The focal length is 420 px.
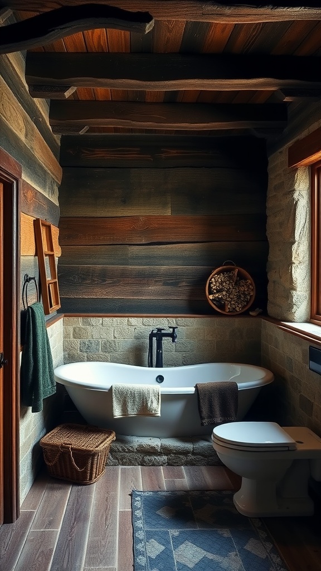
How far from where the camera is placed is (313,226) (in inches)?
130

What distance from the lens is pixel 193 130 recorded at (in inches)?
154

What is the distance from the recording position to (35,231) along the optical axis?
3121 millimetres

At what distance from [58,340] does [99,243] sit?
1.00 meters

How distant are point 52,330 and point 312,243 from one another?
2.22m

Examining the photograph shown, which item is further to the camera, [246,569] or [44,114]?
[44,114]

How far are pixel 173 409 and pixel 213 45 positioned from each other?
97.7 inches

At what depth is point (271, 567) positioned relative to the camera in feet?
6.82

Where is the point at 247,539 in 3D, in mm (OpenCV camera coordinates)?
(476, 1386, 2309)

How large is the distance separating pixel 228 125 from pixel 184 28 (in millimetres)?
1118

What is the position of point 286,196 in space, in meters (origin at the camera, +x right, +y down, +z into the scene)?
(1.06, -0.75, 3.55)

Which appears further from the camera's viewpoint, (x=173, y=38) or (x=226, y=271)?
(x=226, y=271)

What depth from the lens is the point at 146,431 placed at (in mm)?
3299

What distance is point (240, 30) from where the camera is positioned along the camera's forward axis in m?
2.38

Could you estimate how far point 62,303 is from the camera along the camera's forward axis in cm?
414

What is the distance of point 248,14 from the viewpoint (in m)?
1.94

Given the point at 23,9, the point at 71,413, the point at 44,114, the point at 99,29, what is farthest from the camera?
the point at 71,413

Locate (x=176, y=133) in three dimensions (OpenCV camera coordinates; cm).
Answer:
(15, -142, 396)

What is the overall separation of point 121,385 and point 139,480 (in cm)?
67

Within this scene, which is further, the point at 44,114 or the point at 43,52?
the point at 44,114

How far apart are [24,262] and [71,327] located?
1313mm

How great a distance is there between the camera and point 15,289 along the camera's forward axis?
8.18 ft

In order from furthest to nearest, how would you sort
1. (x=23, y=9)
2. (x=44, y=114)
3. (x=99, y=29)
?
(x=44, y=114)
(x=99, y=29)
(x=23, y=9)
